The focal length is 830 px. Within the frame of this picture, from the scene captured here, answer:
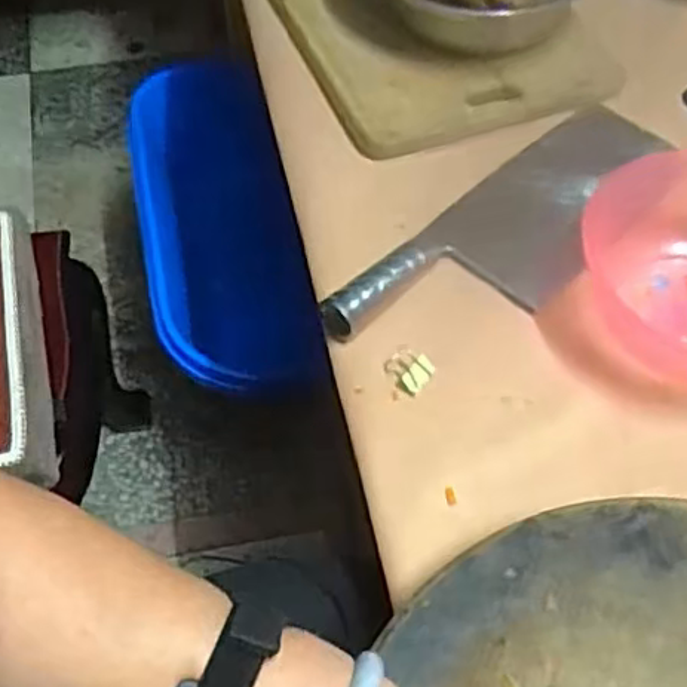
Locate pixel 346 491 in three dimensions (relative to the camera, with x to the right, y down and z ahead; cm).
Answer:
(0.5, 23.3, 128.1)

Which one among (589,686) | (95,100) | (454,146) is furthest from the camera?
(95,100)

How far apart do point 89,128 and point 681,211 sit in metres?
1.252

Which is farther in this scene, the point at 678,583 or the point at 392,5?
the point at 392,5

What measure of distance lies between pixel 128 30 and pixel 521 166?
1220 millimetres

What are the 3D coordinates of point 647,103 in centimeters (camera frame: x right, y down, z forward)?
(26.0, -20.4, 72.6)

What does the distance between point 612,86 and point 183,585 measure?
568 mm

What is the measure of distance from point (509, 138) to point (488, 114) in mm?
28

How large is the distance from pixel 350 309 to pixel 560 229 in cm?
17.0

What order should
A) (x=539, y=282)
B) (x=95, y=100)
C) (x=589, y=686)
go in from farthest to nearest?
1. (x=95, y=100)
2. (x=539, y=282)
3. (x=589, y=686)

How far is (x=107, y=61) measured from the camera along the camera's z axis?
169.7 centimetres

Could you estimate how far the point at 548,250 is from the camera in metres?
0.601

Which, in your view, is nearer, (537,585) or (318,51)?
(537,585)

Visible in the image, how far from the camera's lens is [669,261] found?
0.597 meters

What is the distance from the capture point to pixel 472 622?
418mm

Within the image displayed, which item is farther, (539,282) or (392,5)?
(392,5)

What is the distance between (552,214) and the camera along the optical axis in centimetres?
61.6

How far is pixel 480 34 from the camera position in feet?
2.239

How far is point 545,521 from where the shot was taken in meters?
0.453

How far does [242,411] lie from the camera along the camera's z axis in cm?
128.8

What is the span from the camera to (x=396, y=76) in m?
0.700

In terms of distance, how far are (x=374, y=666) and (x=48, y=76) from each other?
60.36 inches

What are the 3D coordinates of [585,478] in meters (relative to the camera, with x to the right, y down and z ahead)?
(0.151, 0.085, 0.515)
